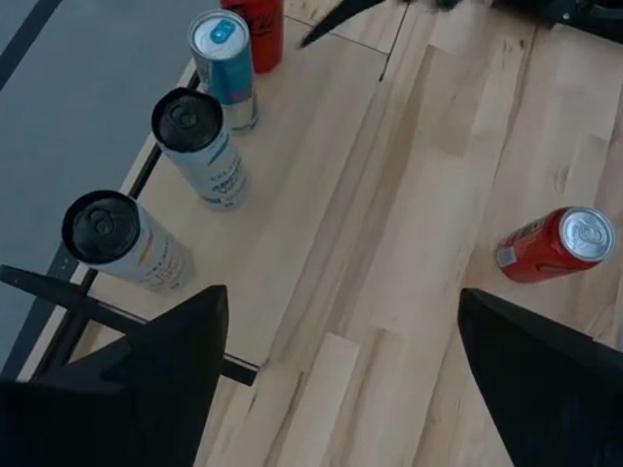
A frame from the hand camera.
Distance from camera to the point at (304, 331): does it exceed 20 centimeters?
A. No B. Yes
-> B. Yes
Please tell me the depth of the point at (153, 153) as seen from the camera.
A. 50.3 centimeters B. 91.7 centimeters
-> A. 50.3 centimeters
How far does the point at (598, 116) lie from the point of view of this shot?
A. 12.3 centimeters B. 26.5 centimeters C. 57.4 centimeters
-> C. 57.4 centimeters
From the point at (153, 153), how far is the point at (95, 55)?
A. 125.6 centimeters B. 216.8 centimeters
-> A. 125.6 centimeters
